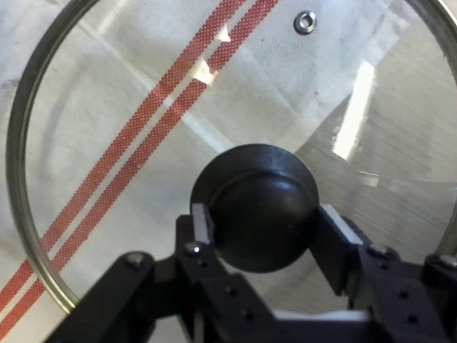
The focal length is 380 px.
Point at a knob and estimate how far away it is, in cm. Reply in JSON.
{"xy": [256, 203], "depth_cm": 15.8}
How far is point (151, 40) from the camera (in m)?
0.22
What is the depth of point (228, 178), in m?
0.17
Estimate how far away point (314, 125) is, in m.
0.24
